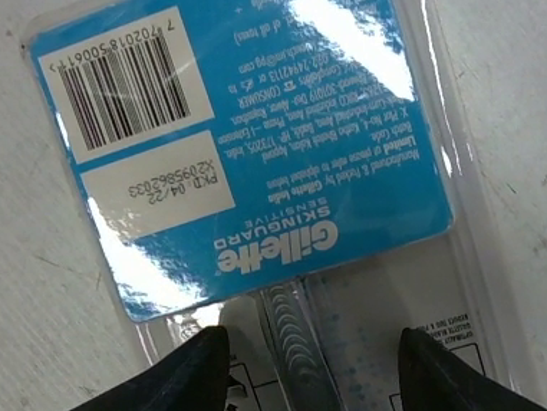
| fingertip-to-Gillette blister pack at (x=254, y=107) distance | 2.3 inches. |
